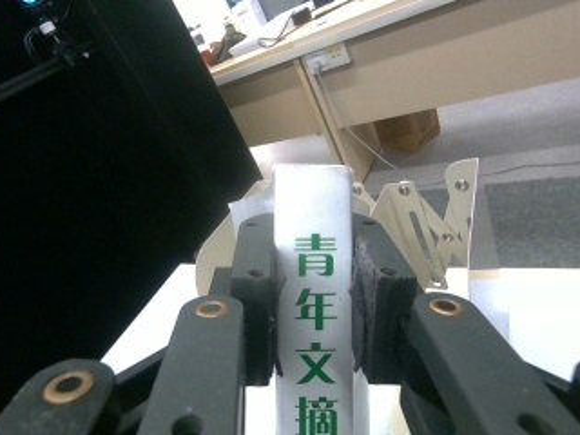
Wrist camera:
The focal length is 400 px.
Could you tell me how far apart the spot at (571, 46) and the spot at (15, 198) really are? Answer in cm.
Roughly 174 cm
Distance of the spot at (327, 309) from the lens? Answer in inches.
Roughly 4 in
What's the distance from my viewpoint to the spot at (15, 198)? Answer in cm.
Roughly 116 cm
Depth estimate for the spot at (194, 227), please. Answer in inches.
Roughly 70 in
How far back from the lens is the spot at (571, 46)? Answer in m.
Roughly 1.21 m
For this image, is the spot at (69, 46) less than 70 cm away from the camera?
Nope
